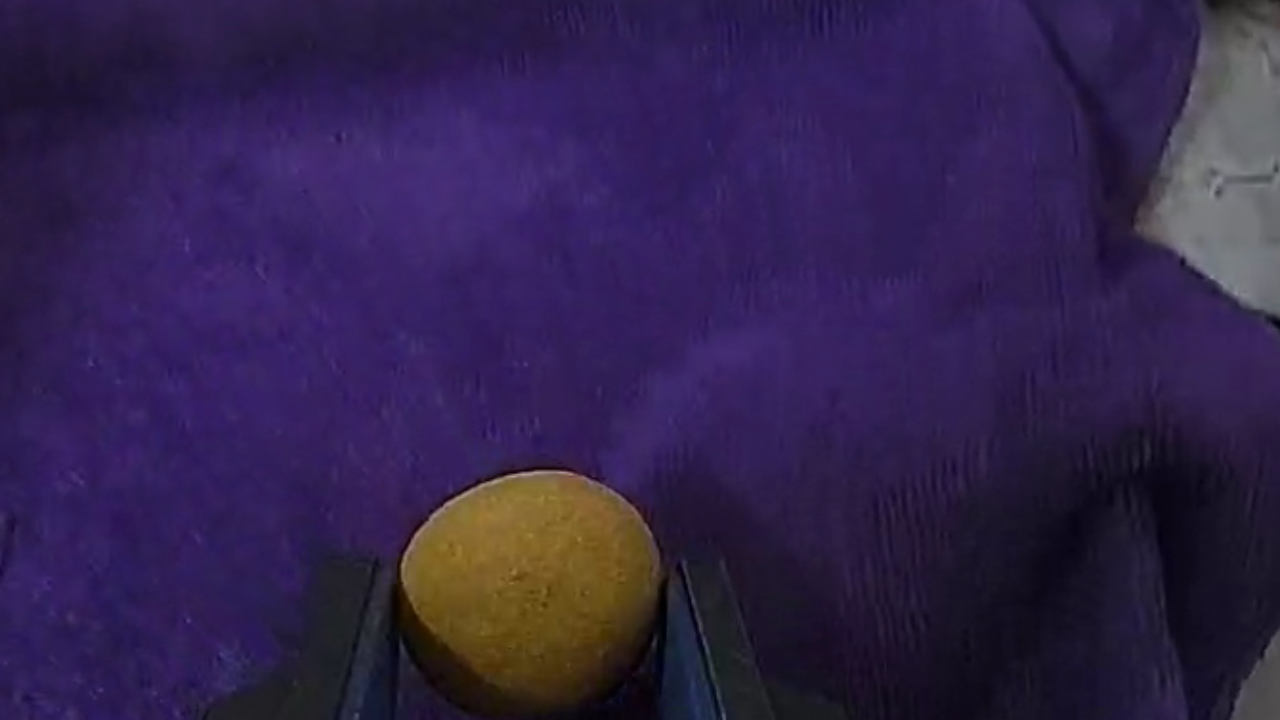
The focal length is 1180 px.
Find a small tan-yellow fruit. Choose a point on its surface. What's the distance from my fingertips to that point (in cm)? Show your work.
Where the fingertips would meet: at (531, 619), depth ≈ 12.9 cm
Small tan-yellow fruit: at (530, 596), depth ≈ 11.0 cm
Forward = object depth - fingertip depth = 11.0 - 12.9 = -1.9 cm
Right of the fingertips ≈ 0.0 cm
Down from the fingertips ≈ -0.8 cm
Straight-line distance = √(forward² + right² + down²) = √((-1.9)² + 0.0² + (-0.8)²) = 2.1 cm
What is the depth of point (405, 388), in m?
0.163
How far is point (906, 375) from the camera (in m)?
0.127
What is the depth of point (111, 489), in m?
0.159
